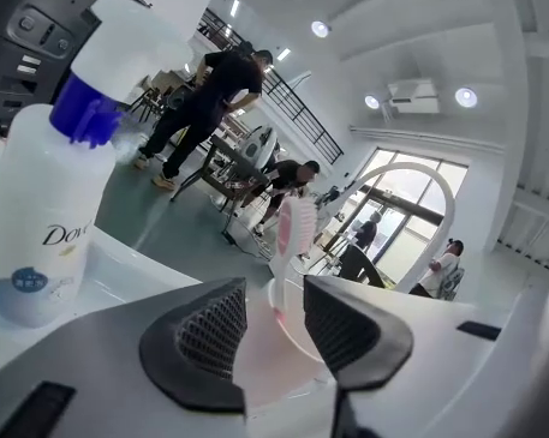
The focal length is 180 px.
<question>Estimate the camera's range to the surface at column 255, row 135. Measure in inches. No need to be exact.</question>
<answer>Estimated at 56 in.</answer>
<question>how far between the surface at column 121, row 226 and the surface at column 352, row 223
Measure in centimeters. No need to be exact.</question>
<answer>About 572 cm.</answer>
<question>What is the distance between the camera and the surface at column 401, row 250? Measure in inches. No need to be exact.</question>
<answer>Looks like 162 in.</answer>
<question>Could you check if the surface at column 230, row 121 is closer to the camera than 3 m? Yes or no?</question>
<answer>No.</answer>
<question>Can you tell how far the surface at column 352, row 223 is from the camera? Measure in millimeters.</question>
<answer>I'd estimate 5497 mm.</answer>
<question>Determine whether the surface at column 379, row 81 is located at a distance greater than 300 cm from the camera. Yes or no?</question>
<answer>Yes.</answer>
